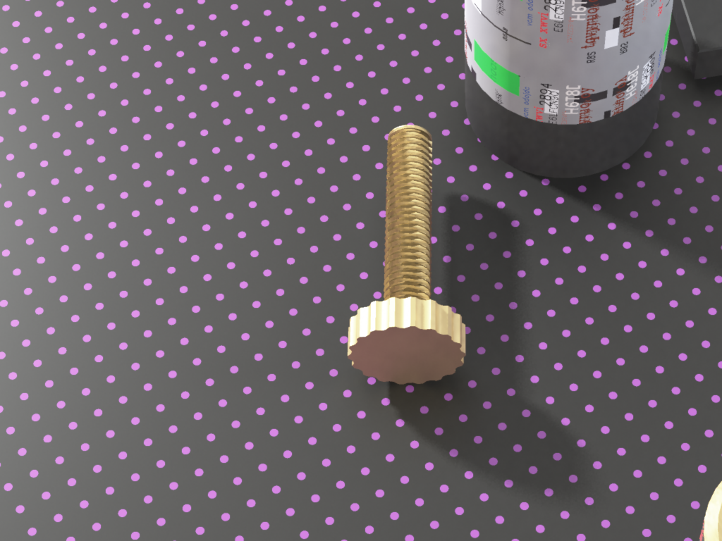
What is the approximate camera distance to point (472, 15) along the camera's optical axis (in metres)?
0.812

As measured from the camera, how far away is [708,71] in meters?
0.883

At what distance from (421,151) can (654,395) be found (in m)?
0.144

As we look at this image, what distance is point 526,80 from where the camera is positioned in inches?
31.89

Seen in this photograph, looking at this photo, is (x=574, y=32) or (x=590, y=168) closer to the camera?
(x=574, y=32)

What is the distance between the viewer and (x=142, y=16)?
92.4 cm

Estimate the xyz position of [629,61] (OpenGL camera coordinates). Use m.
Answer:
(0.111, 0.086, -0.803)

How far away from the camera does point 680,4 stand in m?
0.891

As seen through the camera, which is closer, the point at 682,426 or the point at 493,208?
the point at 682,426

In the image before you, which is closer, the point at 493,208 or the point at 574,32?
the point at 574,32

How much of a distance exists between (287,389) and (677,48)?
0.249 meters

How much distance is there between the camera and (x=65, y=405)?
31.99 inches

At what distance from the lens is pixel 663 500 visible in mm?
776

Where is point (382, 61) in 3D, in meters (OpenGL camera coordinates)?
(0.010, 0.097, -0.902)

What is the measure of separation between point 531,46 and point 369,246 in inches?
4.68

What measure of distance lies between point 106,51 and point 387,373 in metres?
0.225

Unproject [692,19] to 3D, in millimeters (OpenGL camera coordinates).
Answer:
(150, 114, -880)

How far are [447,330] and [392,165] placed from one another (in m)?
0.094

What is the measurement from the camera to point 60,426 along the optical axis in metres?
0.807

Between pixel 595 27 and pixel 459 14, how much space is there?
0.492 feet

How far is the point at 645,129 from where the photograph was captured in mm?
861
